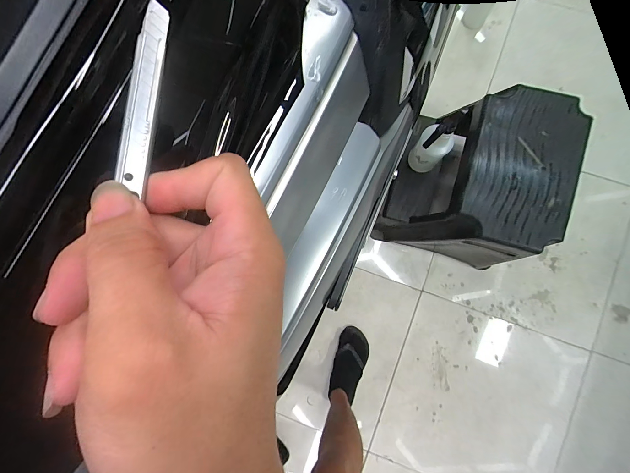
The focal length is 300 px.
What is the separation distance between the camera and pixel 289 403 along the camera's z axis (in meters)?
1.039

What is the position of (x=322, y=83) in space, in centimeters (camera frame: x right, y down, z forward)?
(0.4, -9.5, 18.4)

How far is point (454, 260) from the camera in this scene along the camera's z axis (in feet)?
3.420

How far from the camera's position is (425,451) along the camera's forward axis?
1.014m

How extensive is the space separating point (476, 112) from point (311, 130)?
2.407ft

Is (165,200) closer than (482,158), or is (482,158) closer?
(165,200)

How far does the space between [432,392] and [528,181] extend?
735 millimetres

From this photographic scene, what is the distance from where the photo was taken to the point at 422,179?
88.8 centimetres

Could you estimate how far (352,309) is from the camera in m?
1.062

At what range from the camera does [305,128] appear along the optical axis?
18.5 centimetres

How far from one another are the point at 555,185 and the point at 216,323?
33.22 inches

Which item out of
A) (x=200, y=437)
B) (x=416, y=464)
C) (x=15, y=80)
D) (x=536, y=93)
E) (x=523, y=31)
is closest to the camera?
(x=200, y=437)

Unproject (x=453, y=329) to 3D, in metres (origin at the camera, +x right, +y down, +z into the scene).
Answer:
(0.479, 0.319, 1.027)

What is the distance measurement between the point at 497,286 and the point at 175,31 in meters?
1.124

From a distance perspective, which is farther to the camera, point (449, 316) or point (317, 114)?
point (449, 316)

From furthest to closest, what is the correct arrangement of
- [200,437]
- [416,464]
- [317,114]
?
[416,464], [317,114], [200,437]

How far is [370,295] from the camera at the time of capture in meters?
1.054

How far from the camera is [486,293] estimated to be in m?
0.997

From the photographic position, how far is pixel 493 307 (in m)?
0.998

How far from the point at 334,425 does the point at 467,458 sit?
0.559m

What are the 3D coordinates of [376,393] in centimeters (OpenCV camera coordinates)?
(21.4, 54.3, 103.6)

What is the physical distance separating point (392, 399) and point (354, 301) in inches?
14.22

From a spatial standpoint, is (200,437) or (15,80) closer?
(200,437)
